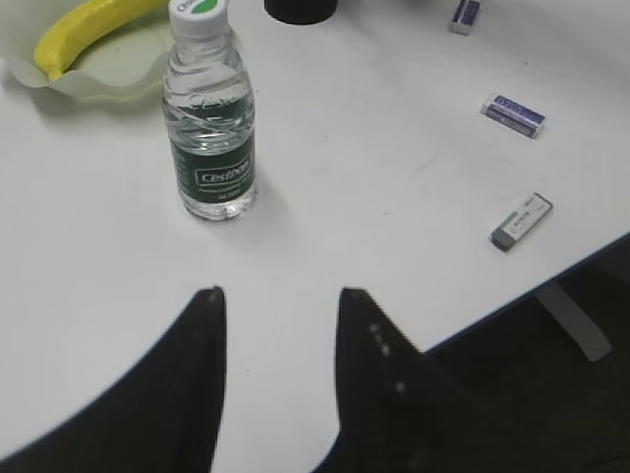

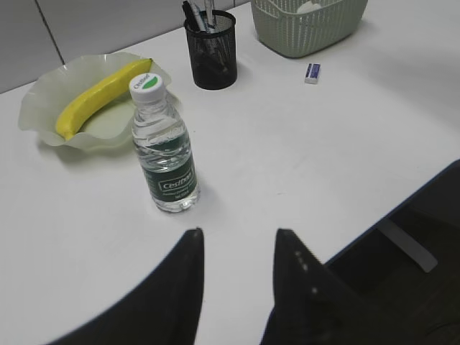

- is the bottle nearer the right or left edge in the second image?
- left
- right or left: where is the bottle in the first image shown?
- left
